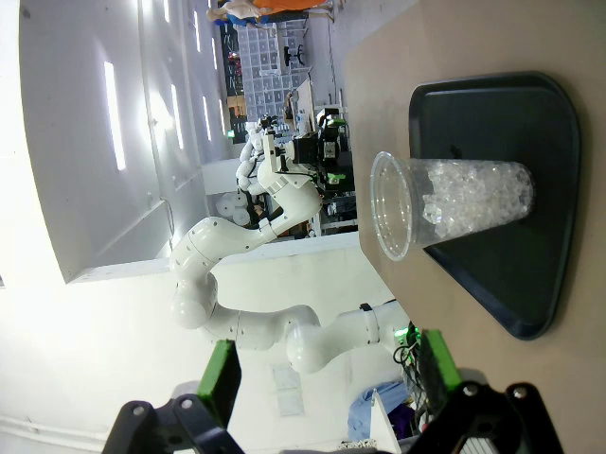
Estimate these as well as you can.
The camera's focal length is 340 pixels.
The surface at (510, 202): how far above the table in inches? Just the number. 1.6
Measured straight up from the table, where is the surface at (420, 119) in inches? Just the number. 0.0
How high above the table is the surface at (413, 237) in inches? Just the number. 5.8
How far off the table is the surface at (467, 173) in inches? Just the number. 3.4
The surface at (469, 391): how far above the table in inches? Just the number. 7.7
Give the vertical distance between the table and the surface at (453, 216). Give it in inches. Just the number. 4.3
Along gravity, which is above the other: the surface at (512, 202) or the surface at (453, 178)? surface at (453, 178)
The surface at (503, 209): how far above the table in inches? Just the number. 2.0
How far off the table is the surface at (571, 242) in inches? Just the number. 0.0
